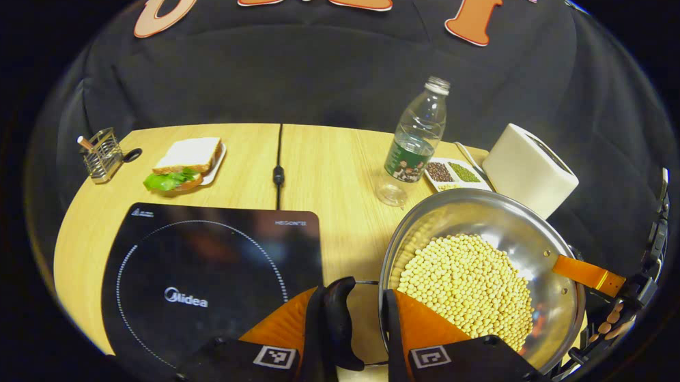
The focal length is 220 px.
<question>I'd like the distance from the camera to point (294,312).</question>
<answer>about 0.101 m</answer>
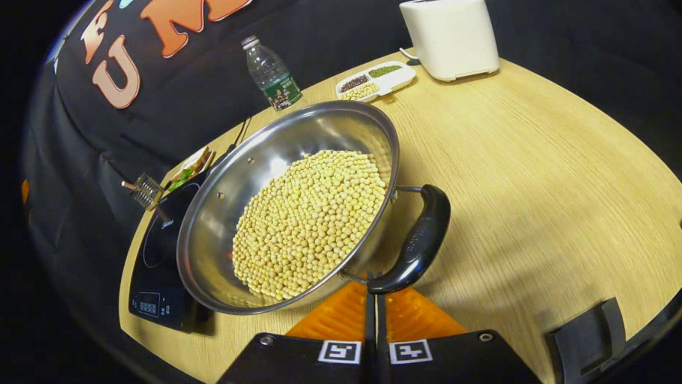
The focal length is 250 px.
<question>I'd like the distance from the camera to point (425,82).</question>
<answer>about 0.356 m</answer>
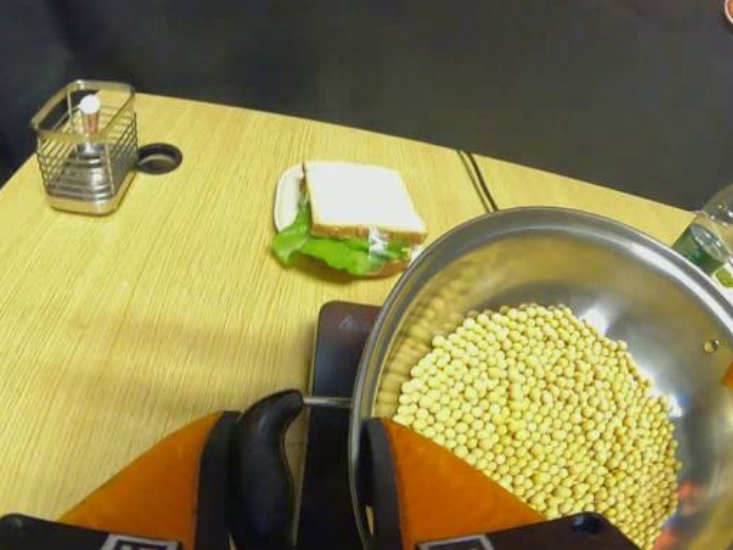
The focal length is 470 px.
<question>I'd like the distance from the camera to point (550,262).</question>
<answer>about 0.230 m</answer>
